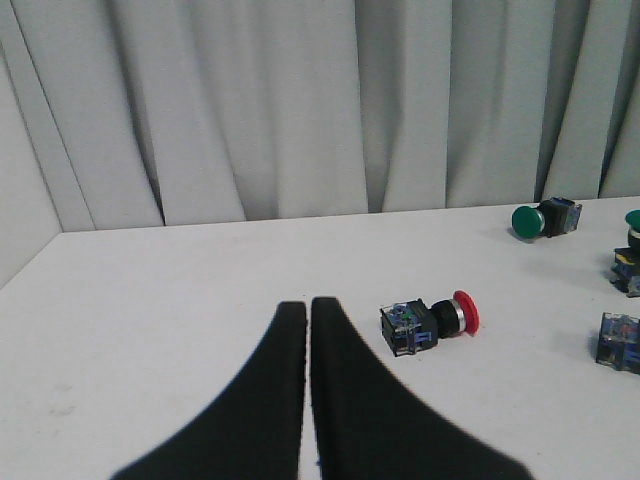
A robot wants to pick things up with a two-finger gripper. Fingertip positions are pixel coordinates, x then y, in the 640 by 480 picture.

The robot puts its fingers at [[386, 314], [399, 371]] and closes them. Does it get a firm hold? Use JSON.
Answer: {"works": true}

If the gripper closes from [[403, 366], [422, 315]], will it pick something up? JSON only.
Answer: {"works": false, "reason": "blocked"}

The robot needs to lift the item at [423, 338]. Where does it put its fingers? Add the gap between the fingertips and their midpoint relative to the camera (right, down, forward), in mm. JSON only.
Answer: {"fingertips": [[367, 318], [434, 368]], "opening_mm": 86, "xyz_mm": [67, 107, 426]}

